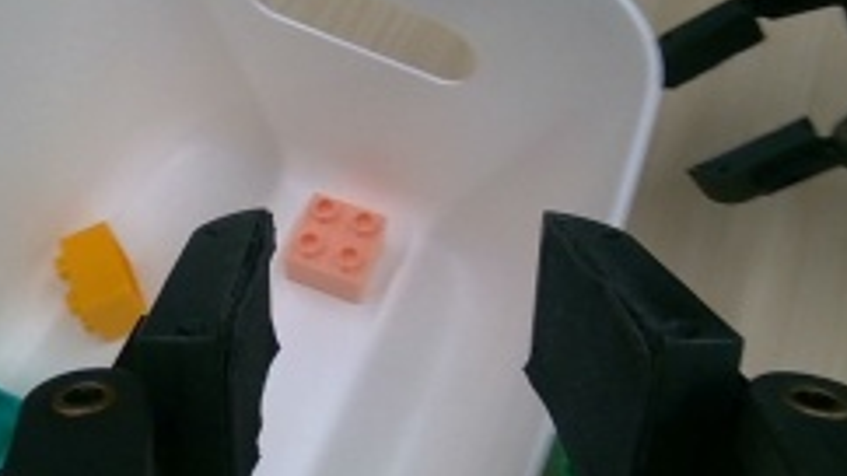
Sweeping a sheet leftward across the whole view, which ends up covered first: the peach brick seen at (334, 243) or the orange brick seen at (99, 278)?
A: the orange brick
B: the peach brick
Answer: B: the peach brick
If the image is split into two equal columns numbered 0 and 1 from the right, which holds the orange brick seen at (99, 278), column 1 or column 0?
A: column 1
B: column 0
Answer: A: column 1
